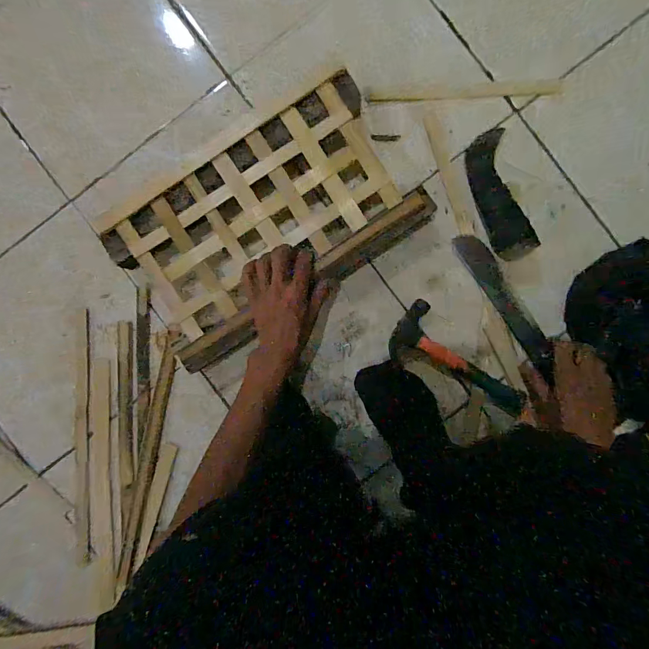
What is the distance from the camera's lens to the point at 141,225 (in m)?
0.527

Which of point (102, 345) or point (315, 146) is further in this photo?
point (102, 345)

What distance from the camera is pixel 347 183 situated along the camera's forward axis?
0.531 meters

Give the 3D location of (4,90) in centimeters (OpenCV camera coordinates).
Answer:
(-47.5, -34.9, 58.1)

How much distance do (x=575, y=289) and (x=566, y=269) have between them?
32 mm

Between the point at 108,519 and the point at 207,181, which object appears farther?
the point at 108,519

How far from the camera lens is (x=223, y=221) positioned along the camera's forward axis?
0.527 m

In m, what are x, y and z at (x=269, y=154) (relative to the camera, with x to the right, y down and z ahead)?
(-0.073, -0.226, 0.521)

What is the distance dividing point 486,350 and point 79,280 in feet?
2.017

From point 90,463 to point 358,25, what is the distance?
2.482ft

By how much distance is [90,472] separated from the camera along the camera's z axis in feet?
1.893

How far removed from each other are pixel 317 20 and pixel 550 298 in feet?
1.736

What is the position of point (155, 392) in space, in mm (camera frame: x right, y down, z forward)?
(-250, 100, 580)

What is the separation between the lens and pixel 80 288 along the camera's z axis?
59.1 cm

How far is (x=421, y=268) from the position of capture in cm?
58.0

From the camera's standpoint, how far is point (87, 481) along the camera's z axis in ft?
1.894

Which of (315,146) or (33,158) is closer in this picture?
(315,146)

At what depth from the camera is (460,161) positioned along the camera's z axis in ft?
1.854

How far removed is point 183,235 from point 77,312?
214 mm

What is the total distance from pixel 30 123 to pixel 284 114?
410mm

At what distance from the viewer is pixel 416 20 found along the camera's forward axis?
57.2cm
